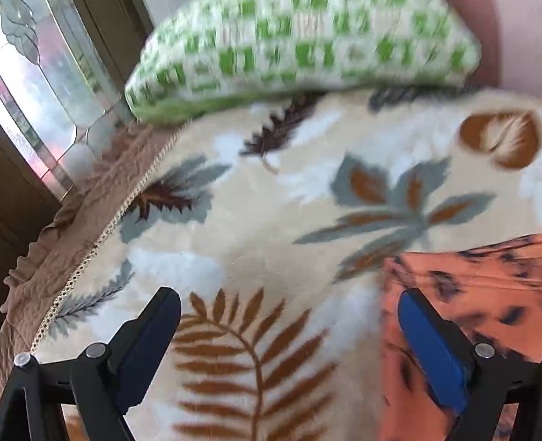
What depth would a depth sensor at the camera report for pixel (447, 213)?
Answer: 21.5 centimetres
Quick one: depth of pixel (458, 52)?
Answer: 25.3 centimetres
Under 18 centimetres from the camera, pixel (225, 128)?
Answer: No
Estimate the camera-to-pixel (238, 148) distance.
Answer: 35.0 centimetres
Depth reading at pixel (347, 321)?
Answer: 18.3 centimetres
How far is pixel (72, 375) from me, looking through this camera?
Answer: 5.8 centimetres
